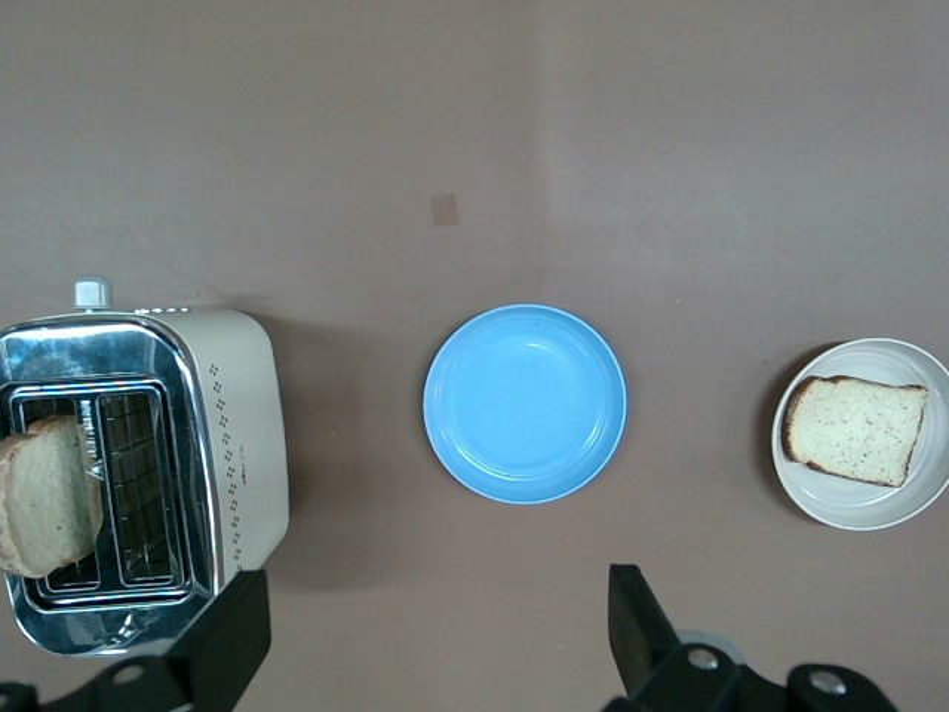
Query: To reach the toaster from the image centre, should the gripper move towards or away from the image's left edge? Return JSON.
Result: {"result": "towards"}
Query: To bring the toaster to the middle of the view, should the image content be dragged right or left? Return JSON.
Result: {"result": "right"}
